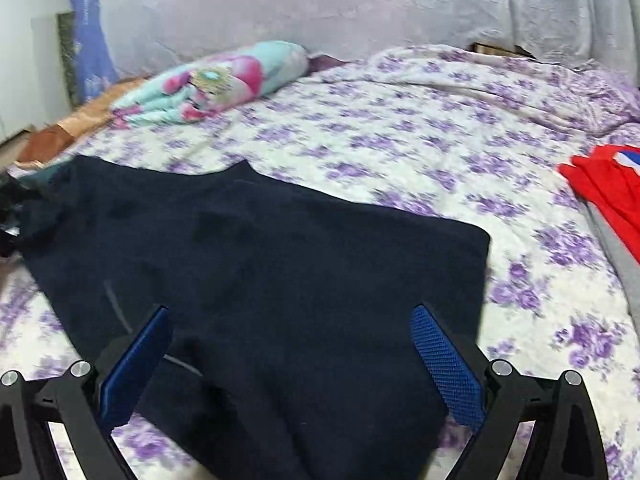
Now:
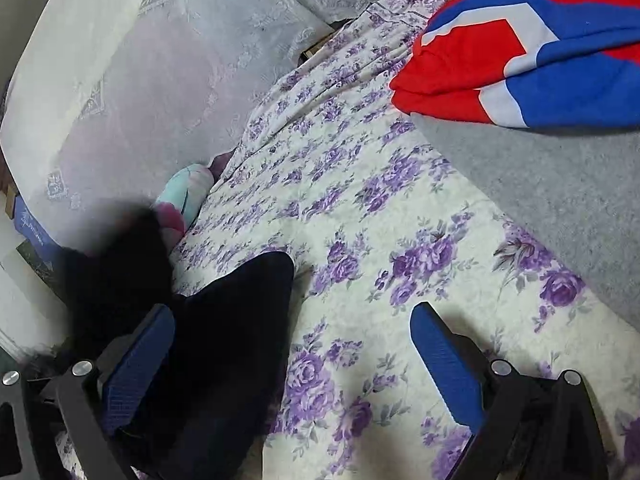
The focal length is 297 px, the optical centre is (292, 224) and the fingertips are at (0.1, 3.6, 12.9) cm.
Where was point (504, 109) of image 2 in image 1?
out of view
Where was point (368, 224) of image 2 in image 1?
[556, 274]
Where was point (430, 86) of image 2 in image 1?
[615, 201]
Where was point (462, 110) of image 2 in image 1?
[634, 248]
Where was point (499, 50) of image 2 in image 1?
out of view
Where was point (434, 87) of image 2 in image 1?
[620, 207]
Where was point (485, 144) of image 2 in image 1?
out of view
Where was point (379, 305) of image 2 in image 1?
[560, 358]
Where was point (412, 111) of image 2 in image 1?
[592, 202]
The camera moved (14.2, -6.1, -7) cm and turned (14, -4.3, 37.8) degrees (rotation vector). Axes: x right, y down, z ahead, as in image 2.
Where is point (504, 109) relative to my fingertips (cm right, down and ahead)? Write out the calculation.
Same point in image 1: out of view, so can't triangulate
Depth ≈ 14.1 cm
Right of the camera ≈ 13.4 cm
Down from the camera ≈ -7.3 cm
From the fingertips = (right, down, depth) - fingertips = (13.4, -7.3, 14.1) - (0.1, 3.6, 12.9) = (13.3, -10.9, 1.2) cm
Between the fingers? no
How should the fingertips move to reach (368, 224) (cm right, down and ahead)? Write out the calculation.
Same point in image 1: (556, 274)
Lens distortion: too large to triangulate
Depth ≈ 21.1 cm
Right of the camera = (x - centre x) · depth / focal length = (368 - 292) · 21.1 / 297 = 5.4 cm
Down from the camera = (y - centre y) · depth / focal length = (224 - 224) · 21.1 / 297 = 0.0 cm
From the fingertips = (right, down, depth) - fingertips = (5.4, 0.0, 21.1) - (0.1, 3.6, 12.9) = (5.3, -3.6, 8.2) cm
Between the fingers? no
